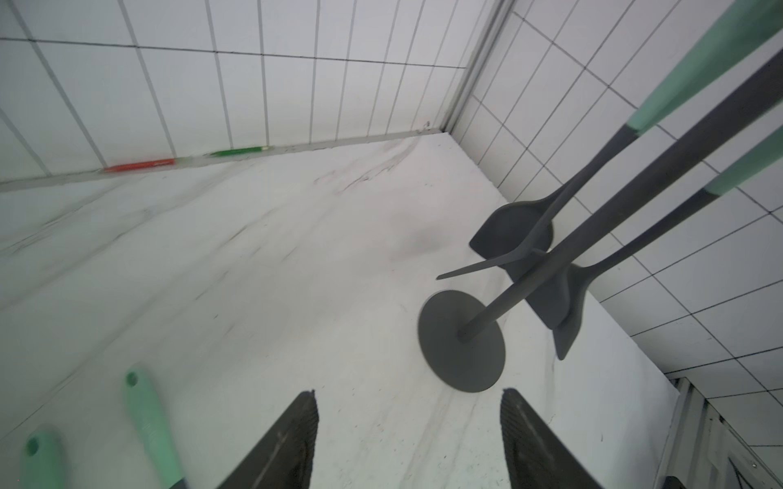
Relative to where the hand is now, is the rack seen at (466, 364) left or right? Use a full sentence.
Relative to the gripper, the rack seen at (466, 364) is on the right.

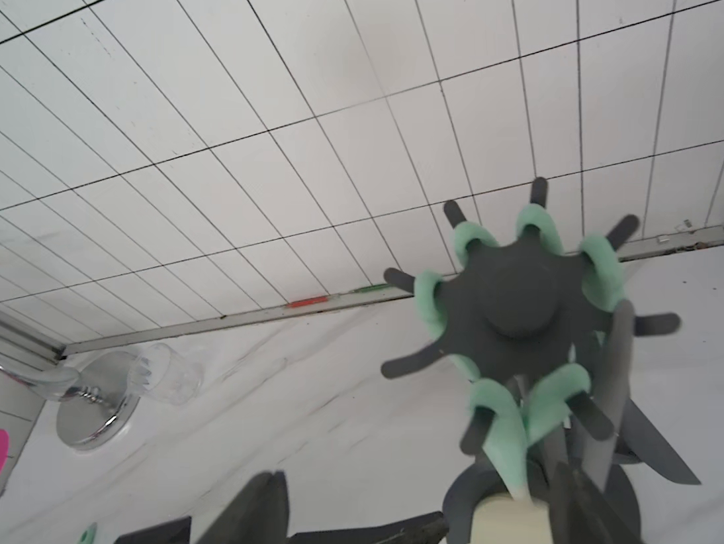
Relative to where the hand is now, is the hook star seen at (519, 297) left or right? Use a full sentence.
Relative to the gripper, the hook star seen at (519, 297) is on the right.

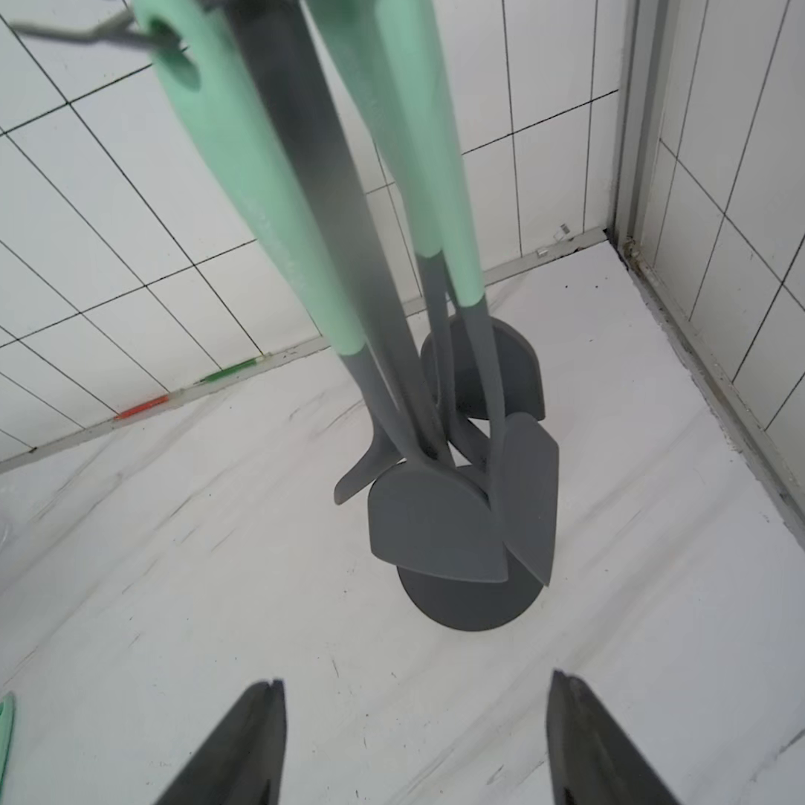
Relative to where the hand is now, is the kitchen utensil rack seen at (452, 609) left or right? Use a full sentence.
Relative to the gripper, the kitchen utensil rack seen at (452, 609) is on the right.

